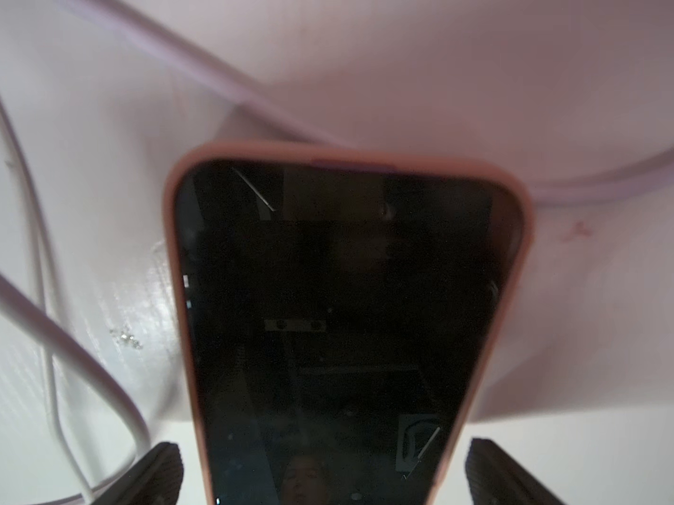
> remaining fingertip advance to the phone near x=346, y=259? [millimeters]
8
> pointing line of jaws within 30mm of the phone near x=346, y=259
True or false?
False
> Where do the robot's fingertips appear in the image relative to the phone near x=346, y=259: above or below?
Below
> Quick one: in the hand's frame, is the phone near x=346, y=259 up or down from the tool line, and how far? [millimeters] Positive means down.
-58
